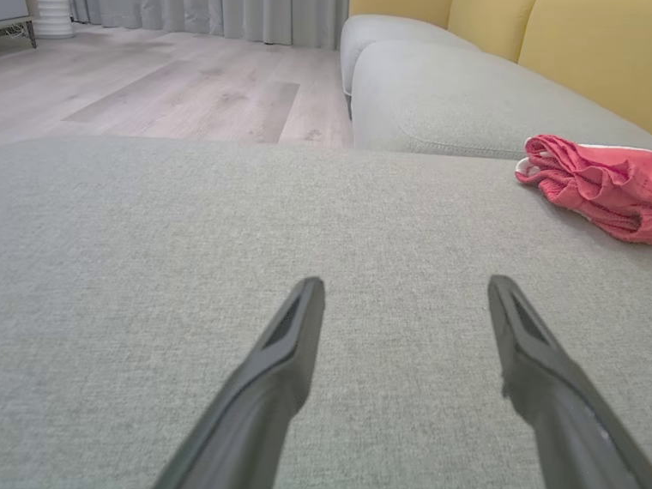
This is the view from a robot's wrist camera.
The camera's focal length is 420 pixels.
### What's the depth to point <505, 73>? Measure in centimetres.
I'd estimate 101 cm.

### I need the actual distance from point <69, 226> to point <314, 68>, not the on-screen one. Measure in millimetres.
Estimated: 2760 mm.

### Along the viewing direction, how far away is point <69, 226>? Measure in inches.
11 in.

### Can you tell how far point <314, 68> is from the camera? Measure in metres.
Around 2.80 m.

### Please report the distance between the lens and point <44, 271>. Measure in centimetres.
25 cm or so.

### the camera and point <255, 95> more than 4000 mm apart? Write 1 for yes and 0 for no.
0

